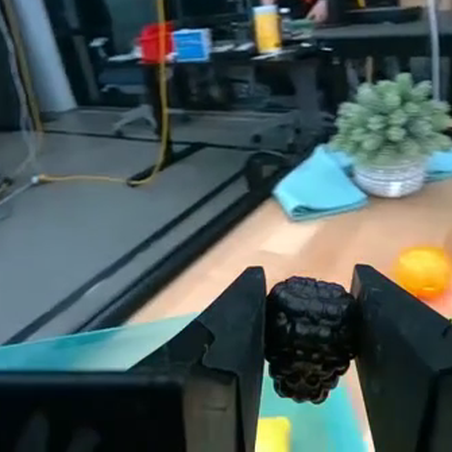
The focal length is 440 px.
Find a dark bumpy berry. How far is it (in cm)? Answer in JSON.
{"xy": [312, 312], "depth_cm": 8.9}
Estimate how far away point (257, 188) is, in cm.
61.3
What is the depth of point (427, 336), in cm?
7.0
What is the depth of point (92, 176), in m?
3.107
